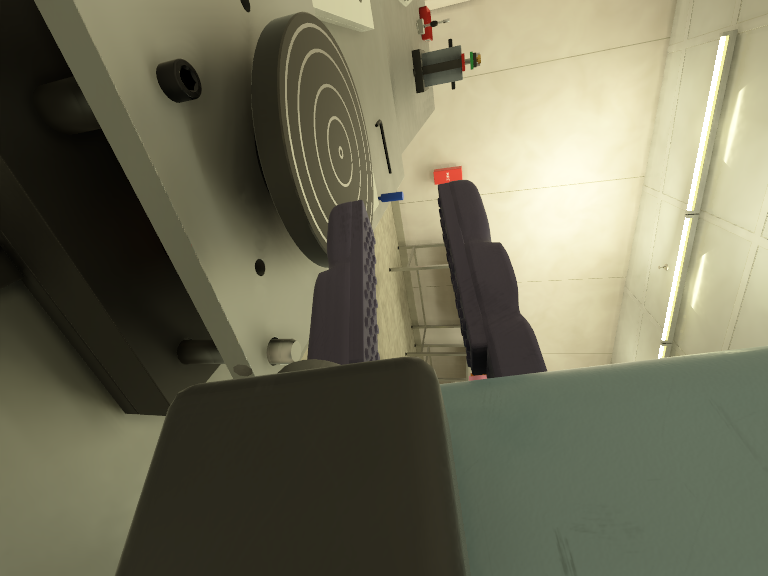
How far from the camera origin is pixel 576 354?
16.442 feet

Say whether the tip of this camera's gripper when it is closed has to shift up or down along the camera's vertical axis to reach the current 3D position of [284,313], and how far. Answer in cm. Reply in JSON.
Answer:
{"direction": "down", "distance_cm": 3.4}

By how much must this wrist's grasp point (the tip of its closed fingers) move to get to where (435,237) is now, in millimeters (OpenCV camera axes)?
(654, -614, 4397)

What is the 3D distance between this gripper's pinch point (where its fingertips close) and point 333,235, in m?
0.019

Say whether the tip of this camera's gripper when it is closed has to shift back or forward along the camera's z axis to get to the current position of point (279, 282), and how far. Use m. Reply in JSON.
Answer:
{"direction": "forward", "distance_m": 0.032}

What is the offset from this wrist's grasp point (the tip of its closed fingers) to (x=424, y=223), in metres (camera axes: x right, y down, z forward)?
(0.507, -0.778, 4.328)

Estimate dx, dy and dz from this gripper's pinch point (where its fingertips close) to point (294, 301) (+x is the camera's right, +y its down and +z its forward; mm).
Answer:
(-36, 29, 43)

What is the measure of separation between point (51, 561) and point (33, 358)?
7.2cm

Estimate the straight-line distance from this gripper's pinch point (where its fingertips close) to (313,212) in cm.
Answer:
2.4

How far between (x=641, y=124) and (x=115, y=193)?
14.813ft

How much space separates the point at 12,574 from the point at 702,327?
3831 mm

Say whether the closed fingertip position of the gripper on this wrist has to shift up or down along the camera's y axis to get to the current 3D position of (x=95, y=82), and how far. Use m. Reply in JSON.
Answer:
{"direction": "up", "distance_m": 0.025}

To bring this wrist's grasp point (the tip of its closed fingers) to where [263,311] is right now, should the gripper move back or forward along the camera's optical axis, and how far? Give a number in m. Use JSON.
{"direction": "forward", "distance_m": 0.020}

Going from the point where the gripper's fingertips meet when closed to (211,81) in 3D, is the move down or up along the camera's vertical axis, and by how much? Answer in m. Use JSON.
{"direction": "up", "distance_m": 0.043}

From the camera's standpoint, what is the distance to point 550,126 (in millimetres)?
3636

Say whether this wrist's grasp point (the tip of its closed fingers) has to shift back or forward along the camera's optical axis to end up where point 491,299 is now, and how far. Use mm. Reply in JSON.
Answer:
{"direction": "back", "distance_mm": 37}

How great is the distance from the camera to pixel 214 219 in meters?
0.113

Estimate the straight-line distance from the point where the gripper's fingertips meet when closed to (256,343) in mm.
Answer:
62

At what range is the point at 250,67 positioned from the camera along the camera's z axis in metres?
0.136

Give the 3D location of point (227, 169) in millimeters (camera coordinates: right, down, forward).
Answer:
(-53, -40, 120)
